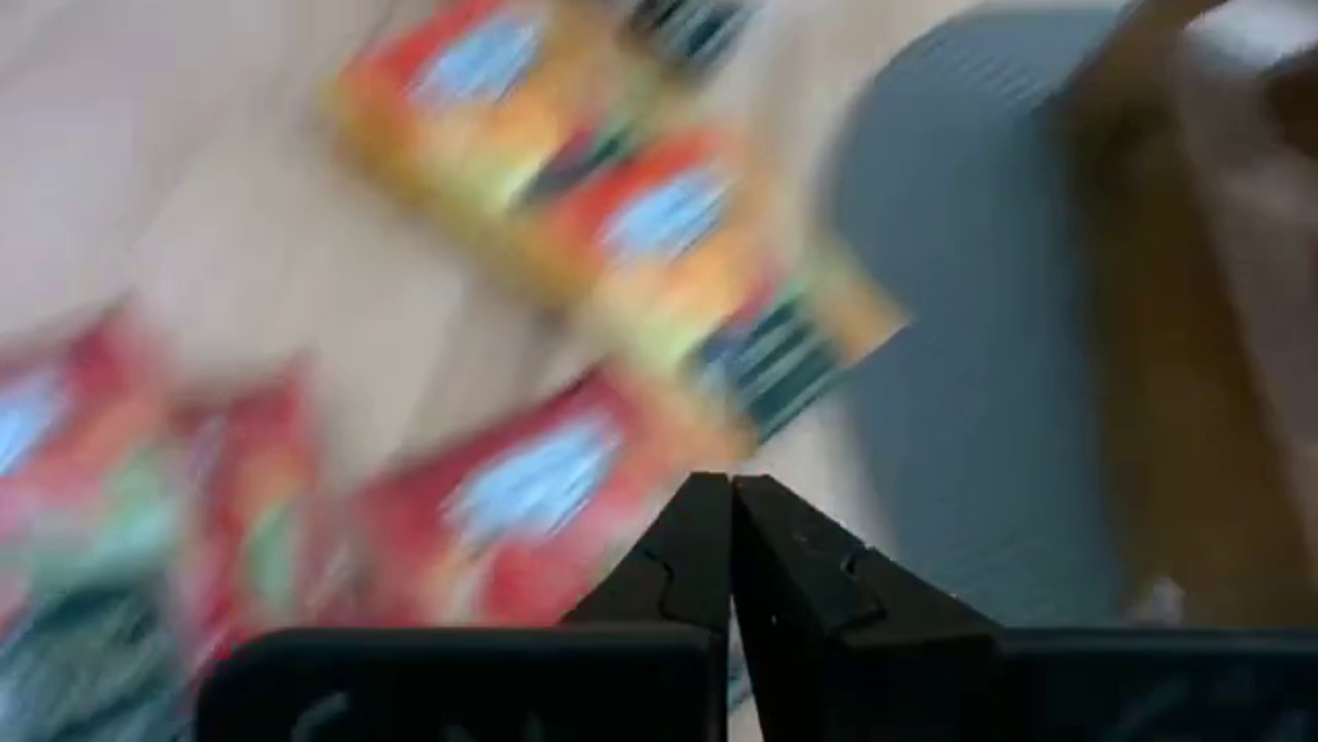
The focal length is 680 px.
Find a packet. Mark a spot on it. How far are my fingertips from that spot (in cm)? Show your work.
Where the fingertips would meet: pixel (731, 491), depth ≈ 10.9 cm
Packet: pixel (501, 524), depth ≈ 13.4 cm
Forward = object depth − fingertip depth = 13.4 − 10.9 = 2.5 cm
Right of the fingertips ≈ -4.3 cm
Down from the fingertips ≈ 1.1 cm
Distance = √(forward² + right² + down²) = √(2.5² + (-4.3)² + 1.1²) = 5.1 cm
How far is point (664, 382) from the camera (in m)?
0.16
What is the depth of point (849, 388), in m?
0.17
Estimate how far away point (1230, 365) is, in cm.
16.5
